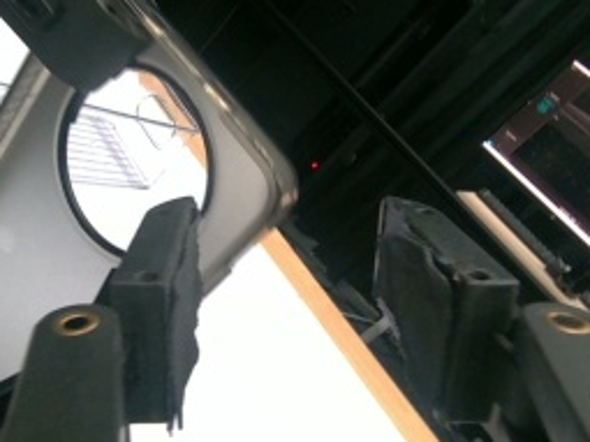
Say which is nearer to the lens: the point at [89, 200] or the point at [345, 237].
[A] the point at [89, 200] [B] the point at [345, 237]
A

How far apart, point to point, are the point at [193, 158] and the point at [558, 267]?
[A] 0.52 m [B] 1.12 m
B

Depth estimate for the point at [558, 267], please.
[A] 2.39 m [B] 1.34 m [C] 0.75 m
B

Is it the case that the point at [193, 158] lies farther from the camera than the point at [177, 8]?
[A] Yes [B] No
B

Estimate the true distance between the point at [209, 366] and the point at [89, 200].
[A] 0.15 m [B] 0.25 m
A

As seen in the photo, which lies farther from the camera: the point at [209, 366] or the point at [338, 274]?
[A] the point at [209, 366] [B] the point at [338, 274]
B

